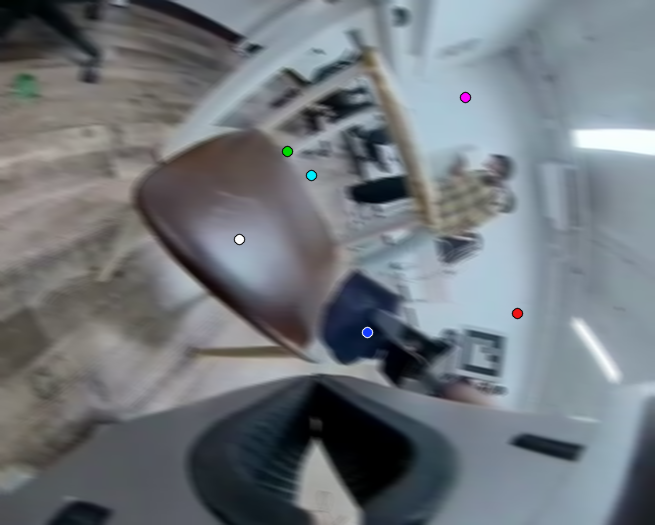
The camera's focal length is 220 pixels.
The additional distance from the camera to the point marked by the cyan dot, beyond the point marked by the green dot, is 32.2 centimetres.
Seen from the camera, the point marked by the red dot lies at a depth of 339.8 centimetres.
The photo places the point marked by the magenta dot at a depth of 262.2 centimetres.
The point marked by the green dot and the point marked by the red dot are 462.0 centimetres apart.
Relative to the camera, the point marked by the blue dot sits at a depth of 32.8 centimetres.
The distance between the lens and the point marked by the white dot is 28.1 centimetres.
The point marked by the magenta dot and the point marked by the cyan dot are 297.9 centimetres apart.
